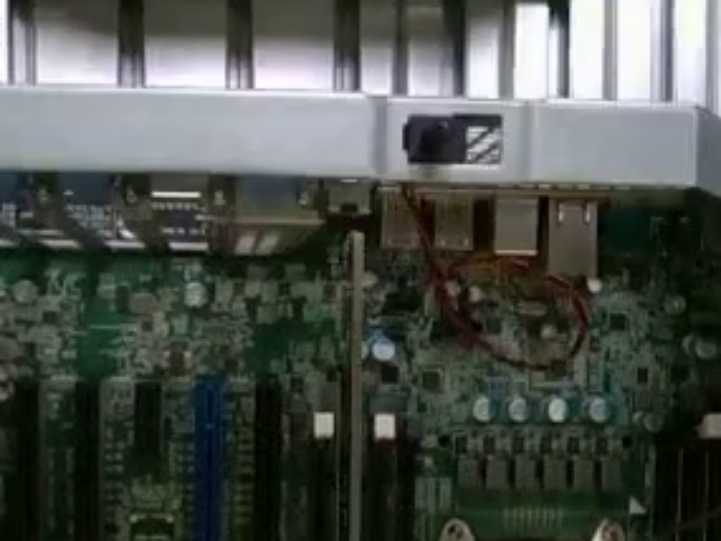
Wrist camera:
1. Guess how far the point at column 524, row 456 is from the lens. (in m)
about 0.358 m
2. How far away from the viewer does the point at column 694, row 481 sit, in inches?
about 14.4 in
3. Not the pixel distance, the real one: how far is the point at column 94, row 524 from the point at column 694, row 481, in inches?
about 8.5 in
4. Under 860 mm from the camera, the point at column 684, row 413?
yes
